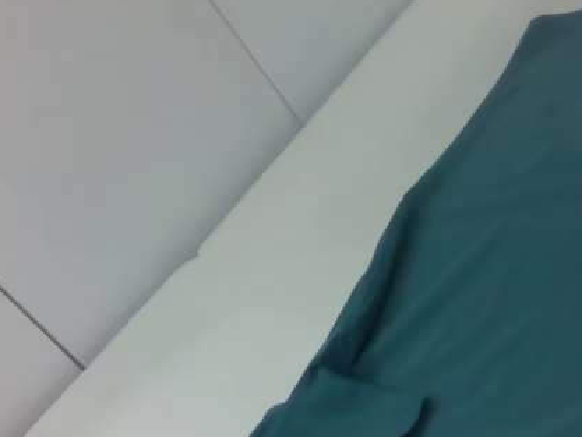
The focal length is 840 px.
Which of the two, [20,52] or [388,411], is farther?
[20,52]

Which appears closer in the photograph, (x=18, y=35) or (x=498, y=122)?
(x=498, y=122)

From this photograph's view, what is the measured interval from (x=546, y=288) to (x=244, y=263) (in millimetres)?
367

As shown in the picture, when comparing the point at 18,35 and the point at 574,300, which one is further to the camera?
the point at 18,35

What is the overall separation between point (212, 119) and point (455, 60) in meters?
0.273

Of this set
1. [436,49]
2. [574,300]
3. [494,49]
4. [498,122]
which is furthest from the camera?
[436,49]

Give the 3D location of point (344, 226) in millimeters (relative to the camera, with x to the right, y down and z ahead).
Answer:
(44, 7, 697)

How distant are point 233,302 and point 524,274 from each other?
30.8 centimetres

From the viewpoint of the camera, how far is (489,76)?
2.438ft

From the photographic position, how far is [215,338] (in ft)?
2.255

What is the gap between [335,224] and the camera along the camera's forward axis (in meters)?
0.713

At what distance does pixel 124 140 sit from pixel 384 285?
0.420 meters

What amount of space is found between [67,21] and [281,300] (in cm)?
38.4

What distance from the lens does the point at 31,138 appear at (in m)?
0.831

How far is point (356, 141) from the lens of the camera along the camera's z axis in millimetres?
835

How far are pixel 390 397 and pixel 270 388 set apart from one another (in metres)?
0.130

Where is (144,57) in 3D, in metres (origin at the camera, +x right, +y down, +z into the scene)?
(-0.153, -0.167, 0.897)

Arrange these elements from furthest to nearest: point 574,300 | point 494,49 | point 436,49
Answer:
point 436,49 → point 494,49 → point 574,300

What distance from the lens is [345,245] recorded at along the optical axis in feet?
2.184

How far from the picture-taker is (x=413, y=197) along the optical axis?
63.0 centimetres

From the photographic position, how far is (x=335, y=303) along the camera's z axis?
1.971 feet

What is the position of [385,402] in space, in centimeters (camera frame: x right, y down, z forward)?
(5.2, 10.0, 45.6)

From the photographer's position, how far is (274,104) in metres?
0.985
